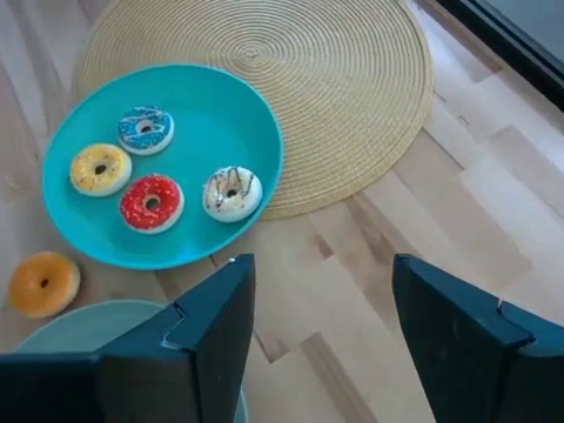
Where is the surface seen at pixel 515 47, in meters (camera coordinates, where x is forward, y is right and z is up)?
(0.383, 0.240, 0.169)

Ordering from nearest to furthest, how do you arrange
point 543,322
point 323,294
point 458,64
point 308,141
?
point 543,322 < point 323,294 < point 308,141 < point 458,64

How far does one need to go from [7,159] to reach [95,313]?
0.19m

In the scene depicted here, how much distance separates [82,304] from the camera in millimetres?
302

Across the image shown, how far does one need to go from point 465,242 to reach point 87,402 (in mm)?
326

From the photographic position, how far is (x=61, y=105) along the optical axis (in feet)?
1.26

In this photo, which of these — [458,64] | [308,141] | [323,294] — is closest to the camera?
[323,294]

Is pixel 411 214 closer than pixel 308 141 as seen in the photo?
Yes

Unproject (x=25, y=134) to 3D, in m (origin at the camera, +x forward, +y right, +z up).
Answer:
(0.372, -0.245, 0.073)

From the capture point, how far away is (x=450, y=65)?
15.43 inches

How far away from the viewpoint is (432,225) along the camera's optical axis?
320 millimetres

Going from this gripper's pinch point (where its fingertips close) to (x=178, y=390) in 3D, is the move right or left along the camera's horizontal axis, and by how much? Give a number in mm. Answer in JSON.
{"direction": "left", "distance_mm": 29}

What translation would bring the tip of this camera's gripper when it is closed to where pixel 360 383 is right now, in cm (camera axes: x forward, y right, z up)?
(16.3, 4.2, -10.5)

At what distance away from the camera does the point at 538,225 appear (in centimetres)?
31.7

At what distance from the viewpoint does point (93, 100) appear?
0.35 m

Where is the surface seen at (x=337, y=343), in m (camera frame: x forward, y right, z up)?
(0.284, 0.042, -0.098)

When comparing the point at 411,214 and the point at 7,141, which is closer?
the point at 411,214

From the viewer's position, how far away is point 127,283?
30.8 cm

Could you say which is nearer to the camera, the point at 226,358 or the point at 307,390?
the point at 226,358

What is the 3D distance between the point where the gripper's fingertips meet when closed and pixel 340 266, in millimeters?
204

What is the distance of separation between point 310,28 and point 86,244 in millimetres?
312

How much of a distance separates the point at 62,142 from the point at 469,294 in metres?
0.35

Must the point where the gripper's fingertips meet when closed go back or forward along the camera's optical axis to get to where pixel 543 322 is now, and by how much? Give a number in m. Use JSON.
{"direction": "back", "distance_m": 0.043}

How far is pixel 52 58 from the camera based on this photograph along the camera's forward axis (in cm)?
41.1

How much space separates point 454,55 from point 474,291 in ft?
1.29

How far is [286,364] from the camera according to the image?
0.915 ft

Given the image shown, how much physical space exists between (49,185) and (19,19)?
249mm
